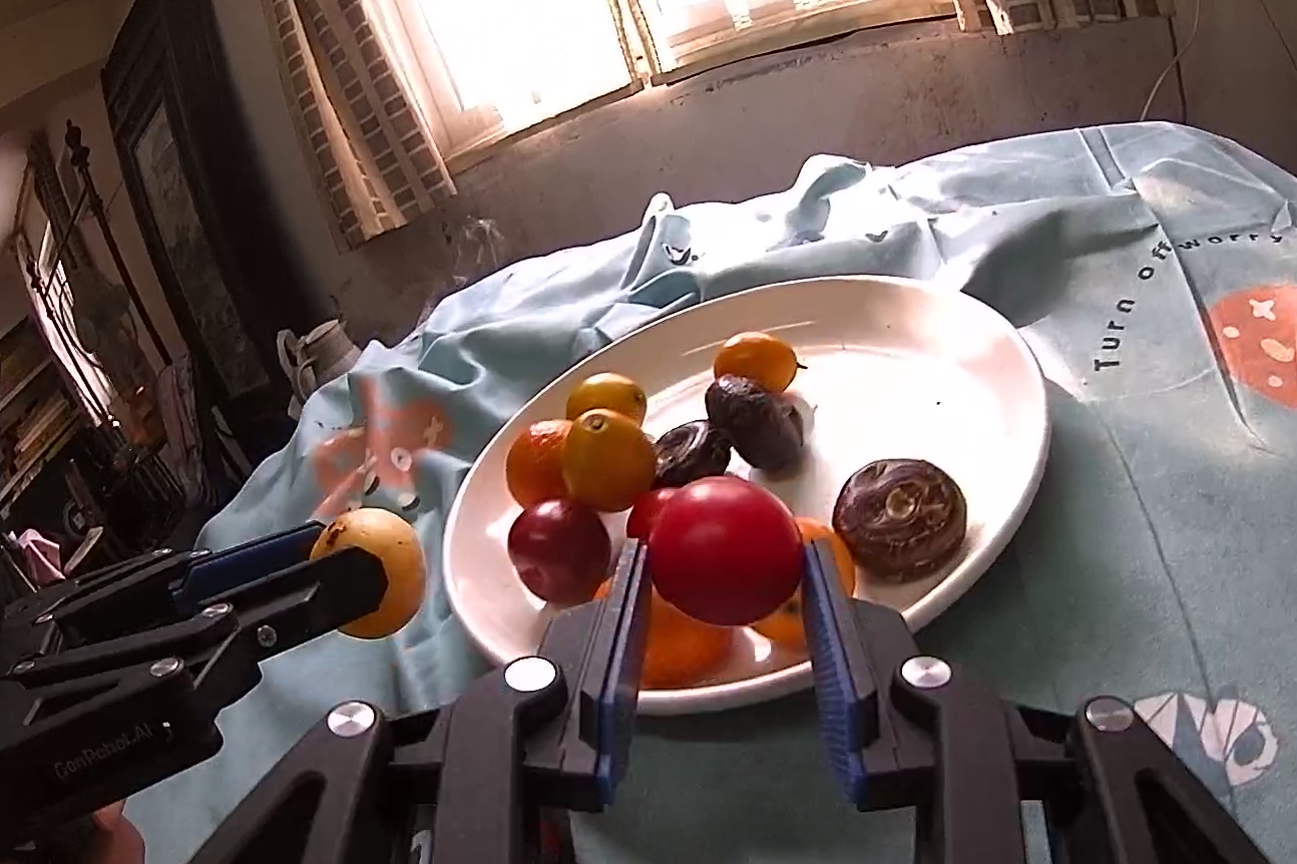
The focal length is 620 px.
(1) depth from camera for the white plate
Solution: Somewhere near 28 centimeters.
(2) depth from camera for the small round red tomato at 725,545
Solution: Somewhere near 11 centimeters.
(3) depth from camera for the dark wrinkly passion fruit at 764,428
Solution: Somewhere near 23 centimeters.
(4) What would you say the width of the small round red tomato at 725,545 is?
Solution: Around 3 centimeters, I'd say.
(5) How far apart are the small round red tomato at 725,545 and the white plate at 914,369 in real space, point to point?
Solution: About 20 centimeters.
(6) will need to grip the dark wrinkly passion fruit at 764,428, how wide is it
Solution: The dark wrinkly passion fruit at 764,428: about 3 centimeters.
(7) what length is the dark wrinkly passion fruit at 764,428
Solution: 5 centimeters or so.
